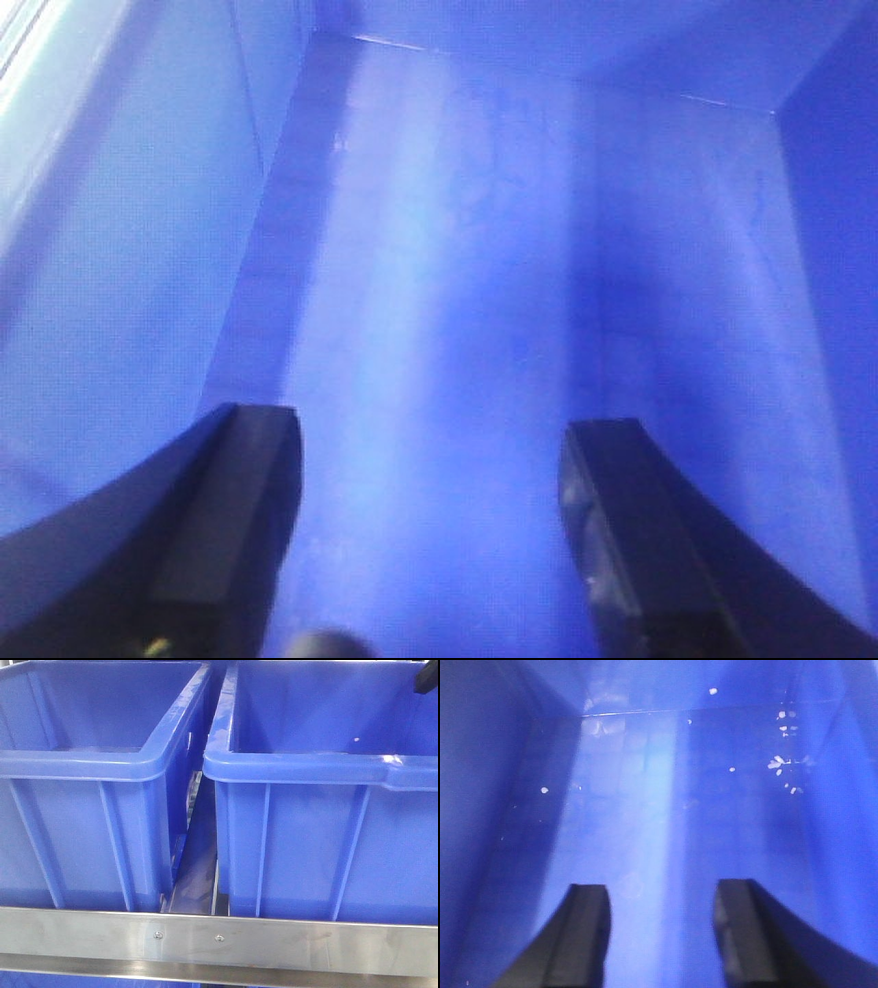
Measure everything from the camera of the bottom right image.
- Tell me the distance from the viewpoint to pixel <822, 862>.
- 11 in
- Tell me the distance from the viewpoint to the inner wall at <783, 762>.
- 14 in
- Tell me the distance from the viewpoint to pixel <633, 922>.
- 12 in
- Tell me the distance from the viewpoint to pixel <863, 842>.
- 8 in
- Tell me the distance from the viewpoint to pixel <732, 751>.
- 15 in
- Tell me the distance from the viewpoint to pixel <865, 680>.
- 8 in
